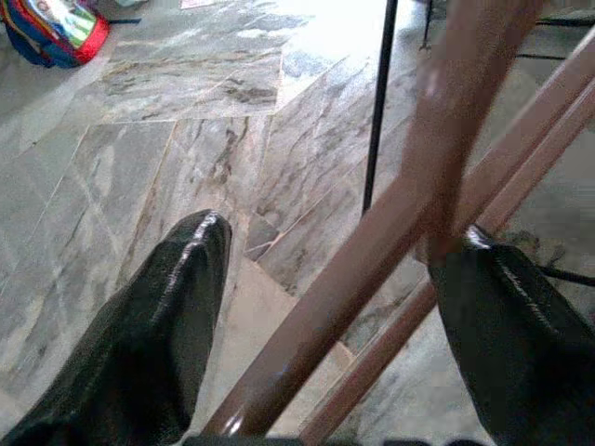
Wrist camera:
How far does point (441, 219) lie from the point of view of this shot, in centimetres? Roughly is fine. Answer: I'd say 8 centimetres.
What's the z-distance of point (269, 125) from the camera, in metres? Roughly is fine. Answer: Depth: 1.03 metres.
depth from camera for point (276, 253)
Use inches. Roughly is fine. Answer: Looks like 33 inches.
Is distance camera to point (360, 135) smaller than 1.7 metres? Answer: Yes
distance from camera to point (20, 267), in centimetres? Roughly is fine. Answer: 95 centimetres, roughly.
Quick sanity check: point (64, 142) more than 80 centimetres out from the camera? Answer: Yes
